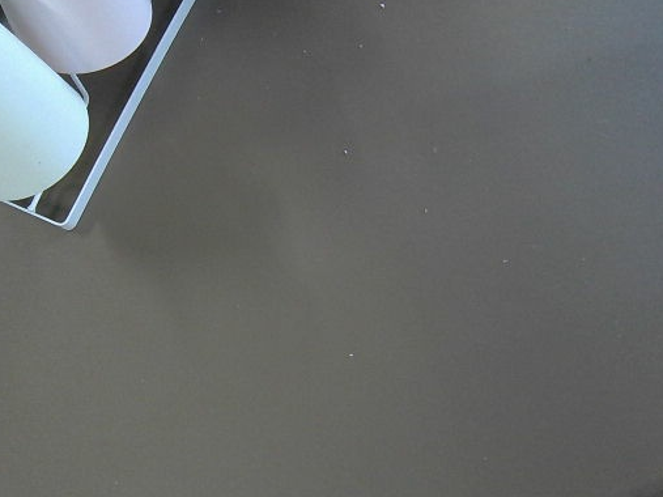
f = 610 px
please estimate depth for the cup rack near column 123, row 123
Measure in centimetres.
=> 40.4 centimetres
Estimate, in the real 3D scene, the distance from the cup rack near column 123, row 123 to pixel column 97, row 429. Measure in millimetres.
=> 200 millimetres
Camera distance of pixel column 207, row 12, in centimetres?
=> 42.8 centimetres
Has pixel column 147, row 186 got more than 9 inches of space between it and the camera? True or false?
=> true
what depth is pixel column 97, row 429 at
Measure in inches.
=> 14.6 inches
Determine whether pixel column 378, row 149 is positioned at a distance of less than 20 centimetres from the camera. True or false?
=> false
